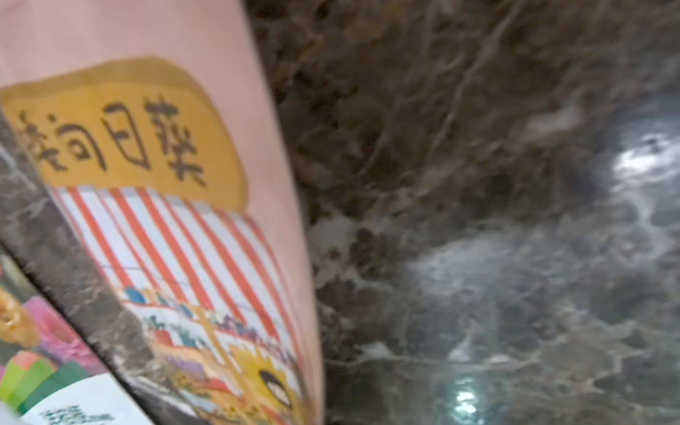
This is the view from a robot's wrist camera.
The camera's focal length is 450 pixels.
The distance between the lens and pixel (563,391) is 113 mm.
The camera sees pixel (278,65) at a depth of 88 mm.
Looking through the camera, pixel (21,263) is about 162 mm away.
